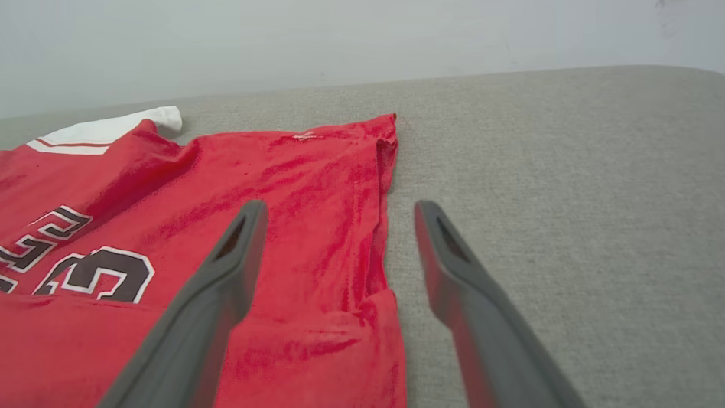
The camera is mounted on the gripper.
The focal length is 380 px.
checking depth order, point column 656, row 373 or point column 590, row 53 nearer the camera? point column 656, row 373
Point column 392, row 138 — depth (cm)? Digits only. 29.1
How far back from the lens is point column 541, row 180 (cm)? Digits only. 25.7
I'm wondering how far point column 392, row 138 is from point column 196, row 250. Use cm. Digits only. 16.3
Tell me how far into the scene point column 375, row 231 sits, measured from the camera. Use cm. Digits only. 22.8
